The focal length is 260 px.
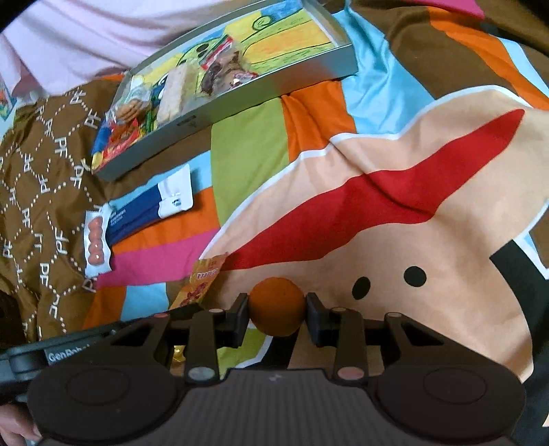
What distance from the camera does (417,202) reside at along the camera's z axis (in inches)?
5.95

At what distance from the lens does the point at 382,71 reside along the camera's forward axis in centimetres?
19.3

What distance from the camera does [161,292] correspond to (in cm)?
23.1

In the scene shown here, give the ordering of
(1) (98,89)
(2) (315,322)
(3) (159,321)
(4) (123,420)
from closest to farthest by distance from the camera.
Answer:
(4) (123,420)
(3) (159,321)
(2) (315,322)
(1) (98,89)

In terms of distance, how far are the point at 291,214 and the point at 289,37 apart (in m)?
0.253

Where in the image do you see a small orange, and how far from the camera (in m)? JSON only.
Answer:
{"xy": [277, 305], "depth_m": 0.126}

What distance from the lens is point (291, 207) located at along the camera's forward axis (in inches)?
8.12

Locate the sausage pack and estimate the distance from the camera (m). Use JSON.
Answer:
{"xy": [96, 240], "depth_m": 0.259}

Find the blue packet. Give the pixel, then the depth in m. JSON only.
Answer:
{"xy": [147, 206], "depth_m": 0.230}

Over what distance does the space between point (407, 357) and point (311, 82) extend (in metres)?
0.240

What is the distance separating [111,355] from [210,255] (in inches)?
6.94

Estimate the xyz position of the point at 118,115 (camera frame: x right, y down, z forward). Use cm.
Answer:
(-20.3, -15.8, 25.3)

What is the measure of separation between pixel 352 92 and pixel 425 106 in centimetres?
7.5

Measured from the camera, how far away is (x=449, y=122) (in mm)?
137

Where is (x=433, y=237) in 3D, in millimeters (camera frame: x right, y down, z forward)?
(96, 0, 135)

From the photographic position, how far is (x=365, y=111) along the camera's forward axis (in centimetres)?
19.7

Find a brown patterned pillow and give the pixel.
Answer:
(41, 172)

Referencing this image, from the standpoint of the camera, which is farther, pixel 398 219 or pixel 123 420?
pixel 398 219

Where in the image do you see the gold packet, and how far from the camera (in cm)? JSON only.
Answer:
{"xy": [200, 281], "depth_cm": 19.8}

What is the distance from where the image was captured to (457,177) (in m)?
0.127

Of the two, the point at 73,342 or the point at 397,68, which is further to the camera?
the point at 397,68

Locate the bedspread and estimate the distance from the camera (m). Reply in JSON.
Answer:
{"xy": [429, 240], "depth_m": 0.136}

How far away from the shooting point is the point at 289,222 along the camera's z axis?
0.672ft
